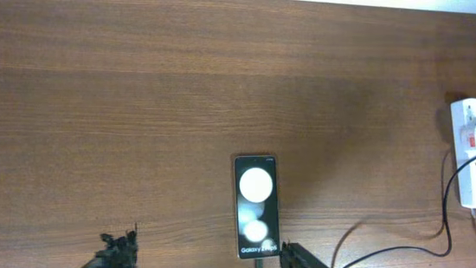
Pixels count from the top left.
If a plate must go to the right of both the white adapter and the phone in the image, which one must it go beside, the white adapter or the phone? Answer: The white adapter
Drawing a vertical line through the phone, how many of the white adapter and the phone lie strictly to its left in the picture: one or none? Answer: None
